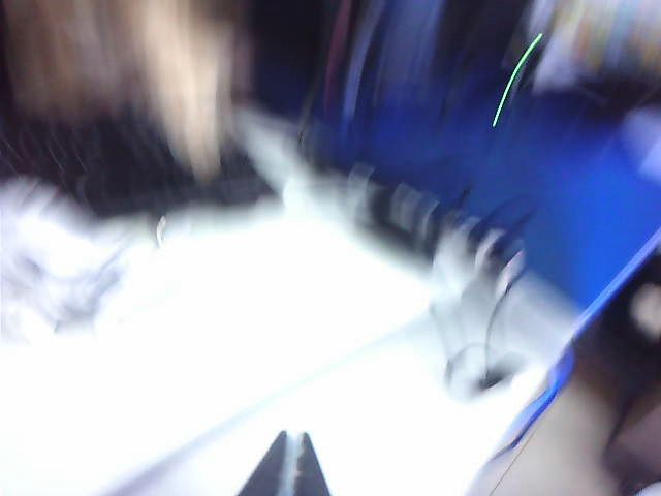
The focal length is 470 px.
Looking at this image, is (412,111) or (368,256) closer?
(368,256)

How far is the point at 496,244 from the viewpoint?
0.660 meters

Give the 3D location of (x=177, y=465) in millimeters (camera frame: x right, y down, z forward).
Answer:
(-99, 132, 287)

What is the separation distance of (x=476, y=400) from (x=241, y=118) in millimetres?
476

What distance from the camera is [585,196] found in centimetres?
65.3

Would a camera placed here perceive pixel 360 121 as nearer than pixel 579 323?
No

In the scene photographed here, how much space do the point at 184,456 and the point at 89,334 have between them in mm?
99

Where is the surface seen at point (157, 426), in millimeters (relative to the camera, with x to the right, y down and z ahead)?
(-104, 101, 269)

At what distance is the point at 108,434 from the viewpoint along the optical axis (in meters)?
0.254

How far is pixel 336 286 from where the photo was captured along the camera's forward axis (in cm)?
43.4

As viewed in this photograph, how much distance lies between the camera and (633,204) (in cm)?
62.7

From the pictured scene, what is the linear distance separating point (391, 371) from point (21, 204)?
0.328 meters

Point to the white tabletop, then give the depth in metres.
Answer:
(311, 342), 0.366 metres

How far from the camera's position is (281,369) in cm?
33.5

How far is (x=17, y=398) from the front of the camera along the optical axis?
250 mm

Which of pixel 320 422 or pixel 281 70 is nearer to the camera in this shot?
pixel 320 422

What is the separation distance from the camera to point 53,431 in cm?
24.4

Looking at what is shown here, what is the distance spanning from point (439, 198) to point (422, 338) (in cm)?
34.7
